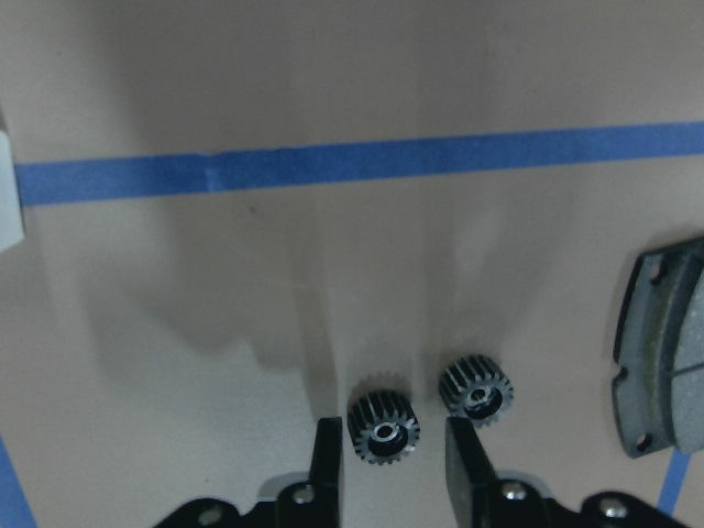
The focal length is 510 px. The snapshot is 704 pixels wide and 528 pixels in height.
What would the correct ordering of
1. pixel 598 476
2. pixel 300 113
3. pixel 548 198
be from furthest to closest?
pixel 598 476, pixel 548 198, pixel 300 113

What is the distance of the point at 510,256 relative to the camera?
15.4 centimetres

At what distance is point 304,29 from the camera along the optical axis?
118 mm

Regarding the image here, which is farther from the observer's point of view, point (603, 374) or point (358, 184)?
point (603, 374)

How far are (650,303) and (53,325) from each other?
179 mm

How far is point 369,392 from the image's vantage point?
16.3 centimetres

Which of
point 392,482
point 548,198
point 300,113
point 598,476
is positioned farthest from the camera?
point 598,476

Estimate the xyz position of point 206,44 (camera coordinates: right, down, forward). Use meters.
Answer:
(-0.033, -0.050, 0.115)

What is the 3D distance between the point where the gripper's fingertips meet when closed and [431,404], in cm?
2.0

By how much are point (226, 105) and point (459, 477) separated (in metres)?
0.112

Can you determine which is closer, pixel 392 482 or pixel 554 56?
pixel 554 56

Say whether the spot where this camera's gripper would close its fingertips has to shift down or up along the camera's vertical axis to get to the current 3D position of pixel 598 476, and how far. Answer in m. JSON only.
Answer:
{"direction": "down", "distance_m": 0.027}

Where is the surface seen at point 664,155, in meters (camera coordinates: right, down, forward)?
(0.092, -0.033, 0.151)

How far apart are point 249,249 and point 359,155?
38mm

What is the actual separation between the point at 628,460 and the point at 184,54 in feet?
0.704

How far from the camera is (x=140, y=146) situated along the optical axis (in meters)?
0.120

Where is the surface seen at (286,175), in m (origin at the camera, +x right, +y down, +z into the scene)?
(-0.017, -0.023, 0.130)

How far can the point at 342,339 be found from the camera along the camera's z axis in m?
0.153

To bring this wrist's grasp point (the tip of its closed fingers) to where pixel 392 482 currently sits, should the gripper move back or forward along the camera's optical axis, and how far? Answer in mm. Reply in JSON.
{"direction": "forward", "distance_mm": 22}

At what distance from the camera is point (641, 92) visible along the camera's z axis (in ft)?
0.465

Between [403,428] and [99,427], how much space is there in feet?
0.295

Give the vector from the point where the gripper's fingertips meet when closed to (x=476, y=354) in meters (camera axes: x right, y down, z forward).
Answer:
(0.027, -0.029, 0.006)

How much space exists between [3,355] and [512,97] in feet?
0.492

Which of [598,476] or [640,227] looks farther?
[598,476]

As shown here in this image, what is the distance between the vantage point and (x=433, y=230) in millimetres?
145

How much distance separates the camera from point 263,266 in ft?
0.455

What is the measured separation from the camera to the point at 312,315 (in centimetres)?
14.8
